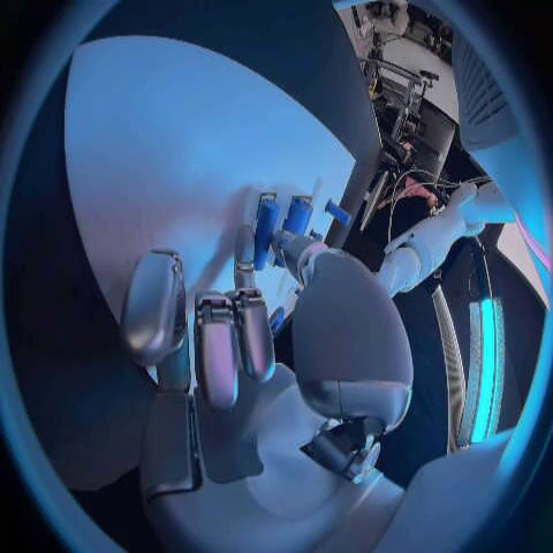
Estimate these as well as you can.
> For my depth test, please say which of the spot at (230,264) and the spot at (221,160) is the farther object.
The spot at (230,264)
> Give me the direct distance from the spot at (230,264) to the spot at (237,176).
6.5 cm
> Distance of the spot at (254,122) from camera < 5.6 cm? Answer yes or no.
No
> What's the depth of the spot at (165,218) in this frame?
7.5 cm
